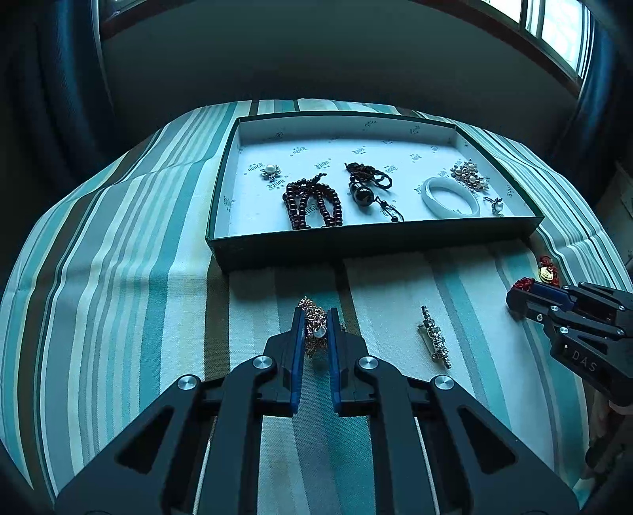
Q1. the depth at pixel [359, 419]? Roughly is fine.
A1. I'd estimate 115 mm.

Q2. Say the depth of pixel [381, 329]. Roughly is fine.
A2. Roughly 149 mm from the viewpoint.

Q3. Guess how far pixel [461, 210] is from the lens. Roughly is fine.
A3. About 223 mm.

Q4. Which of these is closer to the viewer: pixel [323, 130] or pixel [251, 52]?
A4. Pixel [323, 130], I think.

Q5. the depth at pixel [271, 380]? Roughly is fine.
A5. 74 mm, roughly.

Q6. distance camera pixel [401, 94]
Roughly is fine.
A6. The camera is 616 mm from pixel [401, 94].

